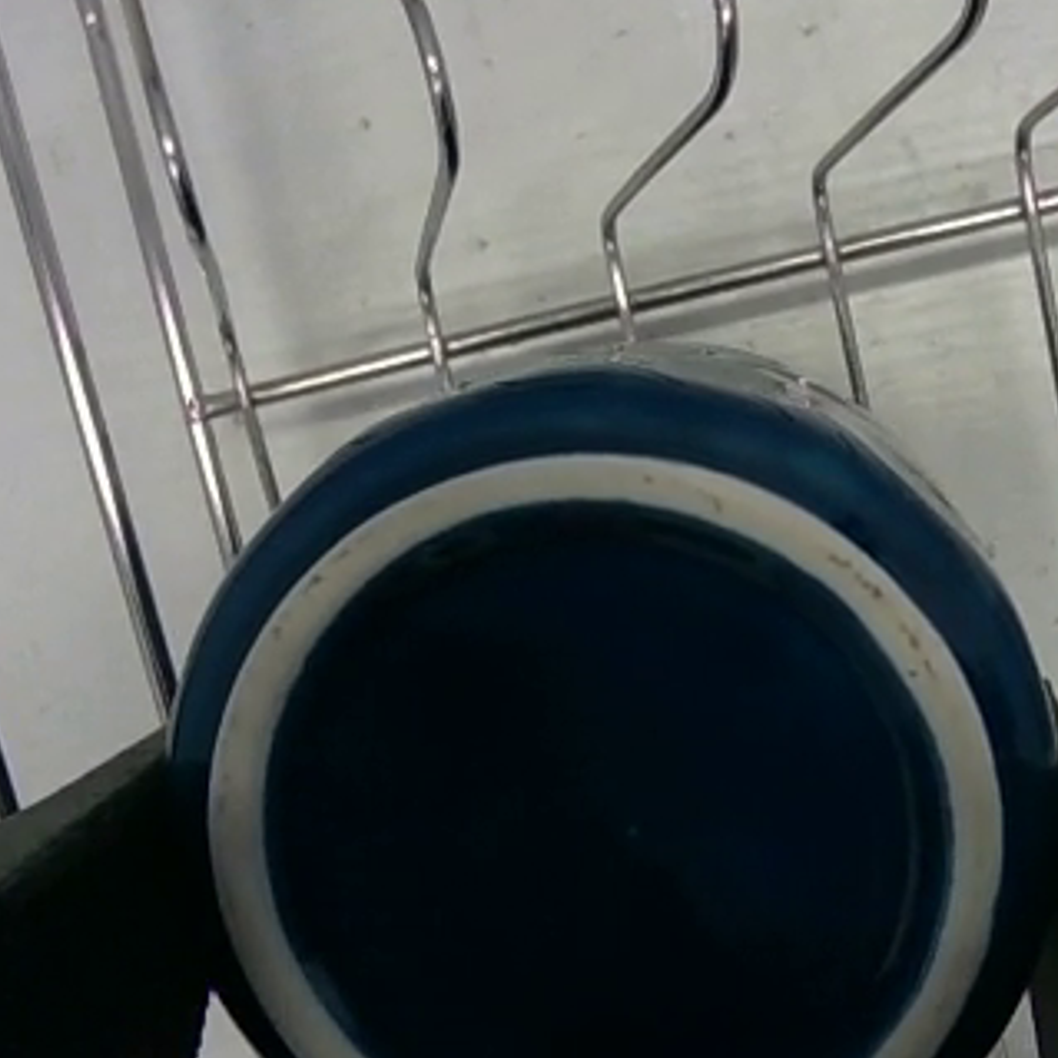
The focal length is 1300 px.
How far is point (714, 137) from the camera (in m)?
0.21
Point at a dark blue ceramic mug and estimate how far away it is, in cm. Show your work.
Location: (621, 744)
Edge pixels: (218, 889), (1045, 699)
Size in pixels = sqrt((1045 - 218)^2 + (889 - 699)^2) = 849 px
Actual size: about 7.6 cm
Distance = focal length * actual size / size in pixels = 1300 * 7.6 / 849 = 11.6 cm
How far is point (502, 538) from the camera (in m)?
0.11
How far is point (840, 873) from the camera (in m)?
0.11
